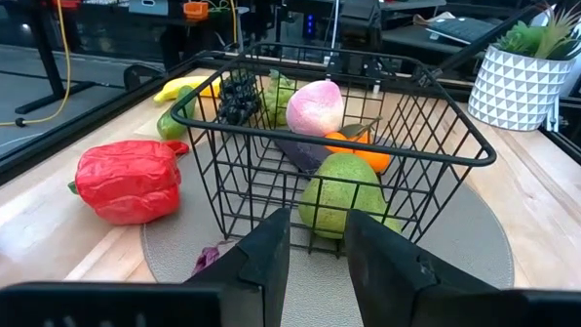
Measured in 3D, the distance from the spot at <3, 29> to the spot at <95, 4> is 212.9 centimetres.
In this image, the depth of the spot at <298, 193> is roughly 39.1 centimetres.
The camera is separated from the spot at <141, 20> by 213.5 centimetres.
In terms of distance to the camera, between the spot at <512, 274> and the spot at <3, 29> the larger belongs to the spot at <3, 29>.
The range from the camera to the spot at <533, 105> is 57.7 centimetres.
Out of the spot at <163, 103> and the spot at <95, 4>, closest to the camera is the spot at <163, 103>.
